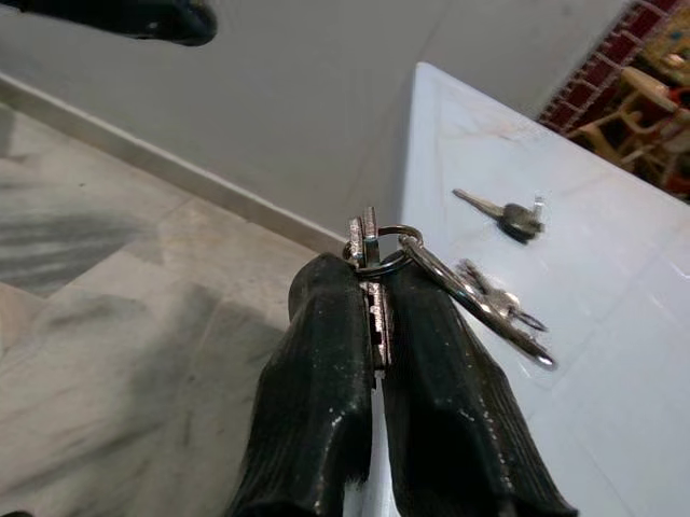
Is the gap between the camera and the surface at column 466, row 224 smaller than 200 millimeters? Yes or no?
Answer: No
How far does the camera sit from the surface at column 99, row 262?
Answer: That's 101.7 centimeters.
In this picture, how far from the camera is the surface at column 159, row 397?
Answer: It's roughly 88.8 centimeters from the lens.
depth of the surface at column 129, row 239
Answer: Estimated at 109.1 centimeters.
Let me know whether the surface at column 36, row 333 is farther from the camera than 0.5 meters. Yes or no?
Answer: Yes
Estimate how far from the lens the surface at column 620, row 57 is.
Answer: The surface at column 620, row 57 sits about 87.3 centimeters away.
